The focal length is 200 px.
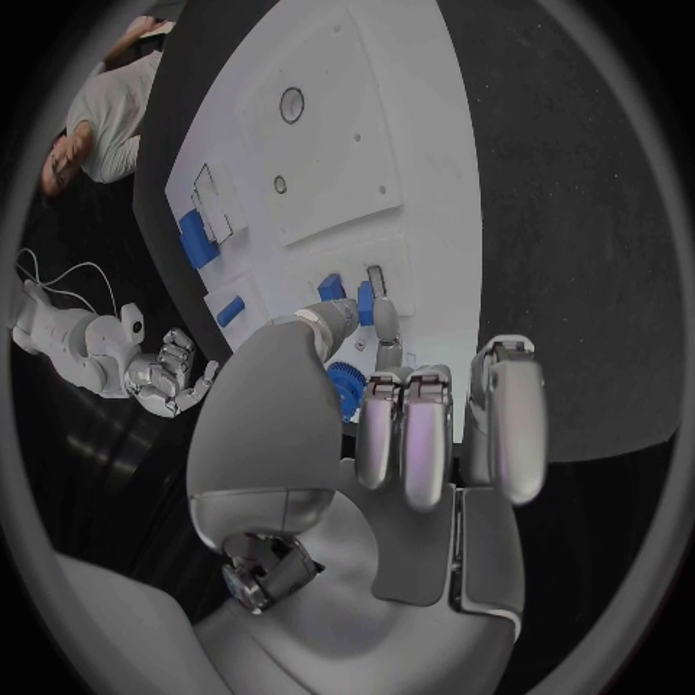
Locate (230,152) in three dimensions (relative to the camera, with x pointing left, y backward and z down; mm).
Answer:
(112, -131, -148)

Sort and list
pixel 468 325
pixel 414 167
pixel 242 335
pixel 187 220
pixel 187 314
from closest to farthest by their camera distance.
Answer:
pixel 414 167, pixel 468 325, pixel 187 220, pixel 242 335, pixel 187 314

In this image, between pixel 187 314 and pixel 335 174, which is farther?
pixel 187 314

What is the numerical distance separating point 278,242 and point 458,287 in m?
0.158

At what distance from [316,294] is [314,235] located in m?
0.044

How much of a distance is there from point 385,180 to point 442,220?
0.041 m

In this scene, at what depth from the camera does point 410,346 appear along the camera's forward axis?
175mm

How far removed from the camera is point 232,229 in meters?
0.159

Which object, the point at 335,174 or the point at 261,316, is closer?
the point at 335,174

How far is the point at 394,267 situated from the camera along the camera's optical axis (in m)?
0.133

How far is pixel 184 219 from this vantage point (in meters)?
0.165

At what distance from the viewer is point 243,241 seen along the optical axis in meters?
0.187

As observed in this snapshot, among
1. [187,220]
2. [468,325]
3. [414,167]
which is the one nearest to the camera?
[414,167]

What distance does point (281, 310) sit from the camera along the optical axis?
0.732 feet

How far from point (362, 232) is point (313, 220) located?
3.8 cm

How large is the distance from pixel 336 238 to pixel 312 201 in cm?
3.0

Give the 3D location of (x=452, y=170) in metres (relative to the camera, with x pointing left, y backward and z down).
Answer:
(-0.060, -0.089, -0.084)

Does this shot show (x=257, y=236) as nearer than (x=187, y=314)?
Yes

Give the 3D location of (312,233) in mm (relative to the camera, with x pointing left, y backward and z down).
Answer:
(30, -143, -72)

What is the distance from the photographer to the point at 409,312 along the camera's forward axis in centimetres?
14.9

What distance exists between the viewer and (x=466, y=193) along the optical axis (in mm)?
92

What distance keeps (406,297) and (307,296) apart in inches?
3.65

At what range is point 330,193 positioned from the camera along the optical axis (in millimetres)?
120
